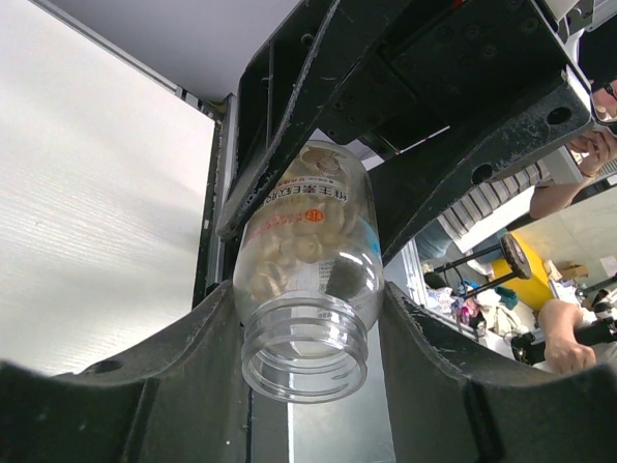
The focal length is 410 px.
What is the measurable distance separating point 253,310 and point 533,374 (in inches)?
3.03

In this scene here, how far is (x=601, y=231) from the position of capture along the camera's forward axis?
3888 millimetres

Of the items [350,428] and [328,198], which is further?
[350,428]

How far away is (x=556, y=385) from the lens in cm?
4.2

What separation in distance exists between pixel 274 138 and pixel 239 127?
0.037 meters

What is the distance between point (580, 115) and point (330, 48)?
9.2 centimetres

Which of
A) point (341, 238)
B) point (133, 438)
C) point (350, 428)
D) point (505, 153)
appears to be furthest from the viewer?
point (350, 428)

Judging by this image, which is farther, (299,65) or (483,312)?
(483,312)

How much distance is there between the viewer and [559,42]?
13.7cm

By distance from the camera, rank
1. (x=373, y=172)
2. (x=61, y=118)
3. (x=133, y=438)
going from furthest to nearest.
(x=61, y=118) > (x=373, y=172) > (x=133, y=438)

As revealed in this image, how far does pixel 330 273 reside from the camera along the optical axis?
0.121m

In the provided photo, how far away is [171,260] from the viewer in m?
0.490

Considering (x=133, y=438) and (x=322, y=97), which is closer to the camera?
(x=133, y=438)

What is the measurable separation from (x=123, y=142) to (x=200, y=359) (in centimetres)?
49.1

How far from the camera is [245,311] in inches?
4.89

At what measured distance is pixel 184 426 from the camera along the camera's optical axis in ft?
0.275

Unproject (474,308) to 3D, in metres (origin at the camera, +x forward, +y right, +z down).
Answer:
(2.739, 1.144, 0.528)

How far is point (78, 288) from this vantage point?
0.397 m

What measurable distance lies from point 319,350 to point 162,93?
0.591 meters

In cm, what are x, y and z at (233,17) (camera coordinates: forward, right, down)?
(61.1, -11.2, -32.1)

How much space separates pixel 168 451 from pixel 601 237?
4833 mm

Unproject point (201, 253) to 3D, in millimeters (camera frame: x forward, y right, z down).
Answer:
(530, -140, 29)

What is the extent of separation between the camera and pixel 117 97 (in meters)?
0.539
